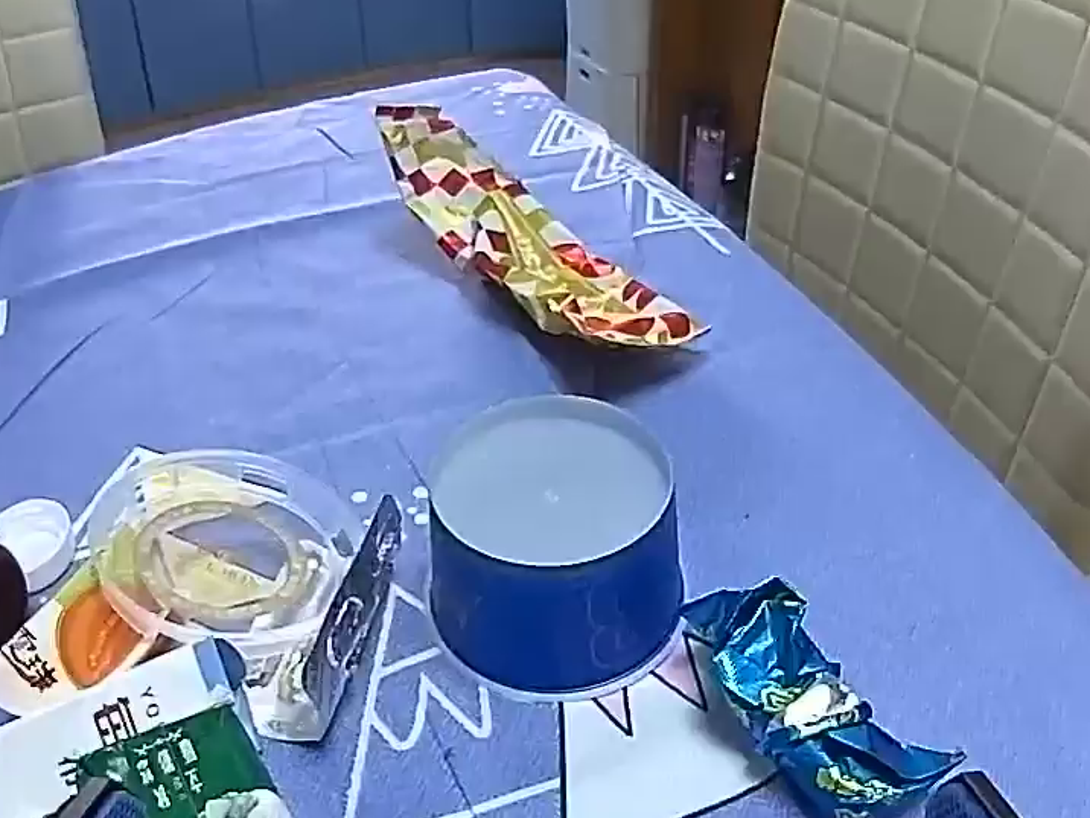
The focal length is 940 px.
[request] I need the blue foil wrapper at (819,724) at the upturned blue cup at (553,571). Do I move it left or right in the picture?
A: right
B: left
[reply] B
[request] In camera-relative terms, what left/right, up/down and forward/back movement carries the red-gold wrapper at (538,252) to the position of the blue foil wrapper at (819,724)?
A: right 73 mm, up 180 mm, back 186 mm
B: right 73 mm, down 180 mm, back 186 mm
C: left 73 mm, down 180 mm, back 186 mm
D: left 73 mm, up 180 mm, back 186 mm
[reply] B
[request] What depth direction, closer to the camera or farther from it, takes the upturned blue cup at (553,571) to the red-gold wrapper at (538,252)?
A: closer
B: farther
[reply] B
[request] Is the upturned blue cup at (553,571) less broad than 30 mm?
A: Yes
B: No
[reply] B
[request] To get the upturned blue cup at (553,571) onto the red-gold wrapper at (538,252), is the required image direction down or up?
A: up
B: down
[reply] A
